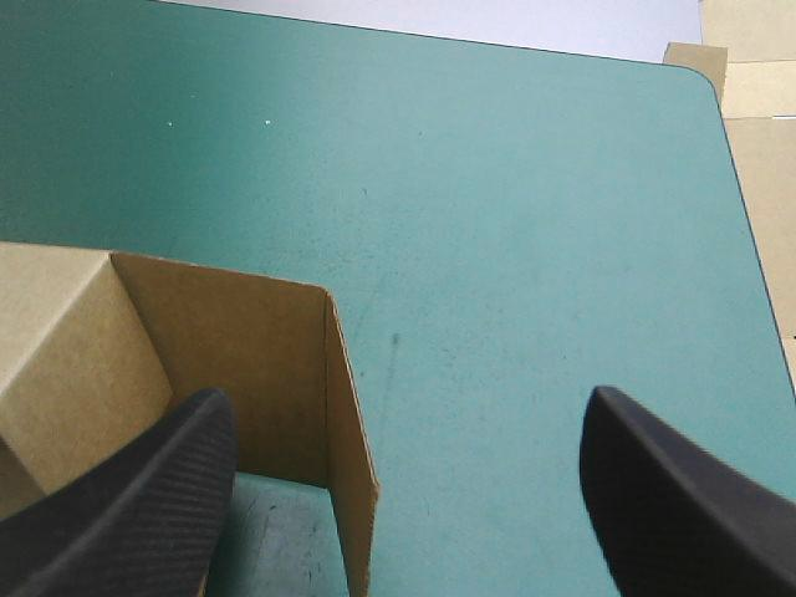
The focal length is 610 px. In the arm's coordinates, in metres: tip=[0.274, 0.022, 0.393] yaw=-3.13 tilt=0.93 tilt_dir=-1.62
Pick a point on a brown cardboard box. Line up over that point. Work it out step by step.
Brown cardboard box: at (112, 336)
Going straight down, the gripper lands at: (349, 586)
Gap right in the image ≈ -0.130 m
Gap up in the image ≈ 0.097 m
Image right, in the arm's axes = (cos(yaw), sin(yaw)) = (cos(-3.13), sin(-3.13)) = (-1.000, -0.012)
Image up, in the arm's axes = (-sin(yaw), cos(yaw)) = (0.012, -1.000)
Move = gap right × image right + gap up × image up = -0.130 × (-1.000, -0.012) + 0.097 × (0.012, -1.000) = (0.131, -0.095) m
New position = tip + move = (0.274, 0.022) + (0.131, -0.095) = (0.405, -0.073) m
Distance to move = √(0.131² + (-0.095)²) = 0.162 m
Lined up before the move (within 0.02 m)? 0.162 ≥ 0.02, so no
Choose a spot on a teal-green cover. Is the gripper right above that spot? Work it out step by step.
Teal-green cover: at (520, 224)
Going straight down, the gripper lands at: (349, 586)
Gap right in the image ≈ 0.133 m
Gap up in the image ≈ 0.289 m
Image right, in the arm's axes = (cos(yaw), sin(yaw)) = (cos(-3.13), sin(-3.13)) = (-1.000, -0.012)
Image up, in the arm's axes = (-sin(yaw), cos(yaw)) = (0.012, -1.000)
Move = gap right × image right + gap up × image up = 0.133 × (-1.000, -0.012) + 0.289 × (0.012, -1.000) = (-0.130, -0.291) m
New position = tip + move = (0.274, 0.022) + (-0.130, -0.291) = (0.144, -0.269) m
Distance to move = √((-0.130)² + (-0.291)²) = 0.319 m
Lined up (within 0.02 m)? 0.319 ≥ 0.02, so no
